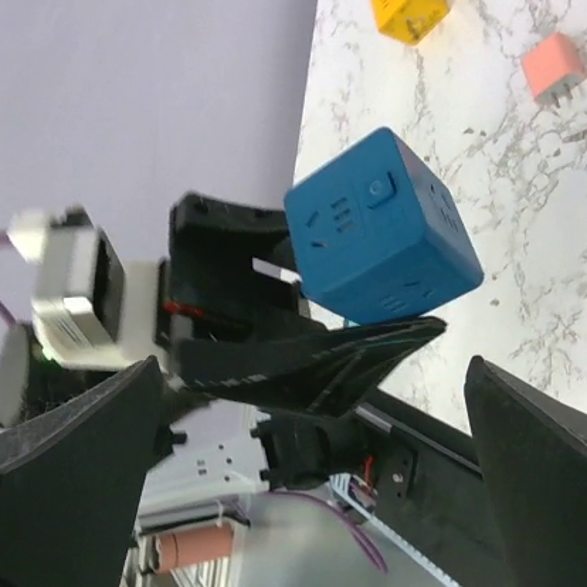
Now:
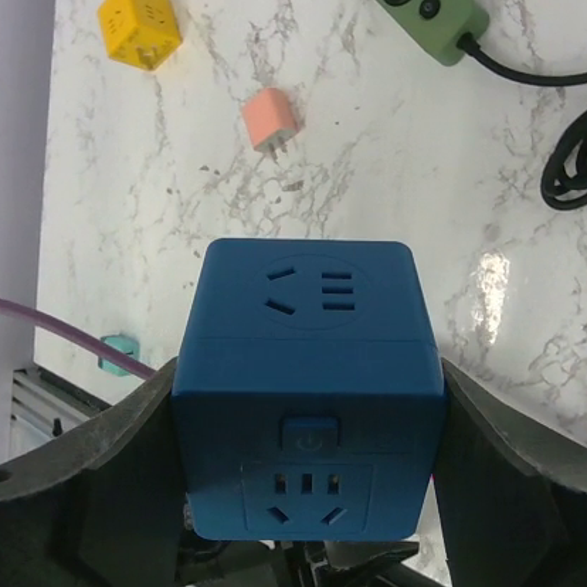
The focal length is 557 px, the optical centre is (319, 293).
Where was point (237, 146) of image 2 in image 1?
[509, 104]
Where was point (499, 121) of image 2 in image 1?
out of view
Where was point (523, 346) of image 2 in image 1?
out of view
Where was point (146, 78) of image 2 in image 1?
[408, 53]
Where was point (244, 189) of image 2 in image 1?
[515, 146]
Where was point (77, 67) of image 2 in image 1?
[335, 56]
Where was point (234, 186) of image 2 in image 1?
[503, 145]
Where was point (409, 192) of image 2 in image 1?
out of view
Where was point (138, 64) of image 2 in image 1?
[404, 37]
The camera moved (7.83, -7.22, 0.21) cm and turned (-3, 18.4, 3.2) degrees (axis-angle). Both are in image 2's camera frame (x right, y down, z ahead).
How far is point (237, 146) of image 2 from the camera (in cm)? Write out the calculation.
Same point in image 1: (509, 104)
Lens distortion: small
With the camera's turn undone = (509, 104) rotated by (3, -18.4, -3.2) degrees = (314, 76)
Shift in x = 314 - 237 = 77 px
Pixels from centre = 314 - 319 = -5 px
Depth = (focal length × move right - pixels from centre × move ahead) / shift = (557 × 7.83 - (-5) × 0.21) / 77 = (4361.31 - (-1.05)) / 77 = 4362.36 / 77 = 56.7 cm
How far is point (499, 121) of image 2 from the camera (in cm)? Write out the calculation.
Same point in image 1: out of view, so can't triangulate
Depth by eye ≈ 39.8 cm
